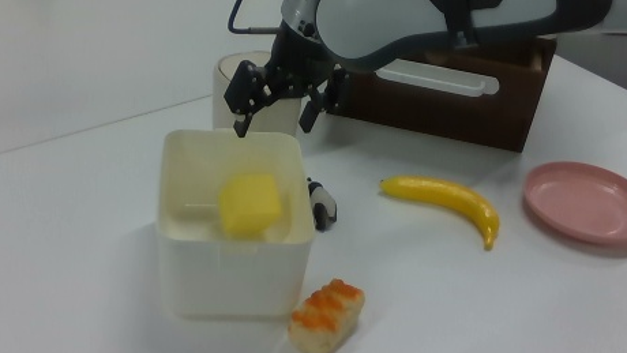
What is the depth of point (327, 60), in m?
0.90
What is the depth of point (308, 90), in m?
0.96
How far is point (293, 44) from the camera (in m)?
0.89
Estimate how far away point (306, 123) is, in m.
1.03
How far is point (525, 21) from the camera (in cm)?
64.4
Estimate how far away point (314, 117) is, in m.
1.01
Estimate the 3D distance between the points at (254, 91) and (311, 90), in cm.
6.6
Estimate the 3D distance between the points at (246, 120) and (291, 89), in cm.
6.8
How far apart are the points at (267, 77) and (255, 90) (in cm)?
3.5
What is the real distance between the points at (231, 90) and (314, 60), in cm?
10.9
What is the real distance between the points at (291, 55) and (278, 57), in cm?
2.0
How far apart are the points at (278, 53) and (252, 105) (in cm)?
7.3
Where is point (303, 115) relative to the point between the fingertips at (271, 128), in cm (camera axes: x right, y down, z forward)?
3.9, -1.7, 1.5
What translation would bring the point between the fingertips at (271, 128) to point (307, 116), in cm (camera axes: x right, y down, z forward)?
4.4, -1.5, 0.7
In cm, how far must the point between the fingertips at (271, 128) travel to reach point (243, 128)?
5.2
